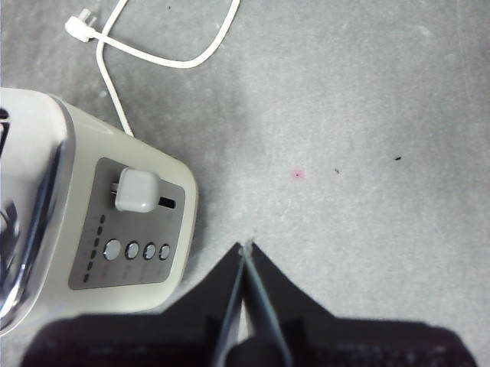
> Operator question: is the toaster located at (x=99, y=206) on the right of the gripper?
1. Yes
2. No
2.
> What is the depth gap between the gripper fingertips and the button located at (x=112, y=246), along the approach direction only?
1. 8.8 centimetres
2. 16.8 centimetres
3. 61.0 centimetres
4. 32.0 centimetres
1.
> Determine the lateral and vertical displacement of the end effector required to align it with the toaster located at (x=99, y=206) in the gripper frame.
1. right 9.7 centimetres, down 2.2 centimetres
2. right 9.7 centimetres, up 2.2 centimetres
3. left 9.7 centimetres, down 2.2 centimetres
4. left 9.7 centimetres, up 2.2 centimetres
3.
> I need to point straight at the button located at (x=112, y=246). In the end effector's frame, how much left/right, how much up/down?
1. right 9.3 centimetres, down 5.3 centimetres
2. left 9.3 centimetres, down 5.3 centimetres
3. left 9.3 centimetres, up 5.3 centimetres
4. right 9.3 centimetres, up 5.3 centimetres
2.
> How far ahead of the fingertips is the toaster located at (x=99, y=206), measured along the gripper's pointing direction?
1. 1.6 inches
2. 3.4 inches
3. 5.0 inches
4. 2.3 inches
2.
